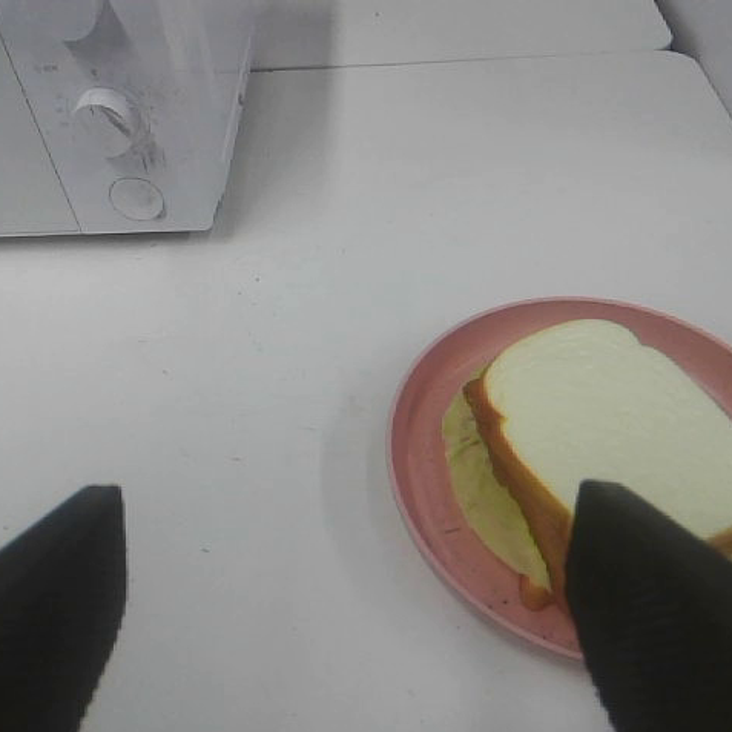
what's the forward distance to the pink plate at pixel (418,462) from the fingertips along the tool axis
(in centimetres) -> 24.6
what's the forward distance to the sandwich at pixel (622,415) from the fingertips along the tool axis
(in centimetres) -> 22.0
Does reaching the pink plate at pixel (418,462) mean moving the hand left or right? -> right
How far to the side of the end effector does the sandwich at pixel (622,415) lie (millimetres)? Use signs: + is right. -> +134
